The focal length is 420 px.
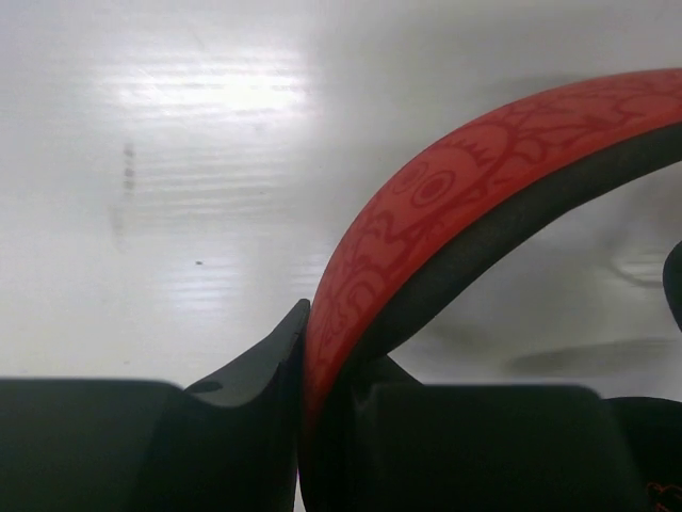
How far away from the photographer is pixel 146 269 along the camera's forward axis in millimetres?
195

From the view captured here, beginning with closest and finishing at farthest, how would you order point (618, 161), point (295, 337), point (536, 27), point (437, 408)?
point (437, 408)
point (618, 161)
point (295, 337)
point (536, 27)

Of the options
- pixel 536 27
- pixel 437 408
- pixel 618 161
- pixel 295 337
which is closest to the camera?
pixel 437 408

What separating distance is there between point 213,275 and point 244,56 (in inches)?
3.77

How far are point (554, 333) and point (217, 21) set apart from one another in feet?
0.67

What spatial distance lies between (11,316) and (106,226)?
7.4cm

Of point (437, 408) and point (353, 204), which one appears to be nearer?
point (437, 408)

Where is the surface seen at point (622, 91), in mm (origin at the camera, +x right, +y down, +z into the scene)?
(50, -30, 74)

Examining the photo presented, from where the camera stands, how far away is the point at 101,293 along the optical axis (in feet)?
0.66

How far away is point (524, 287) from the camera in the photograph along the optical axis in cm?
19.8

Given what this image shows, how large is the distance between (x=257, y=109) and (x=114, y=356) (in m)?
0.15

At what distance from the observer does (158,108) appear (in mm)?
167

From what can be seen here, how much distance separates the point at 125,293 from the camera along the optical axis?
20.0 cm

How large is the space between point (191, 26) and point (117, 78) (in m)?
0.04

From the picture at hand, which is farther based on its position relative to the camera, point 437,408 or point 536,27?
point 536,27

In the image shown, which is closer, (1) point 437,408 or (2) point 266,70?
(1) point 437,408

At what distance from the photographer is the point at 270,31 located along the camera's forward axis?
0.513 feet

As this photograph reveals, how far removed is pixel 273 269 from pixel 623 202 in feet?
0.52

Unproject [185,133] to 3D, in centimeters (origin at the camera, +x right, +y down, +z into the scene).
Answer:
(-6.4, -5.2, 17.1)

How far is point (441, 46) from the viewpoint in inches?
6.23

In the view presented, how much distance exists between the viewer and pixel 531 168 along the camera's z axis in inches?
2.68

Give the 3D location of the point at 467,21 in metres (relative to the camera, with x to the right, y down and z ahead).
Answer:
(0.047, -0.089, 0.155)

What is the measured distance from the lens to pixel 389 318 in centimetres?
7.8
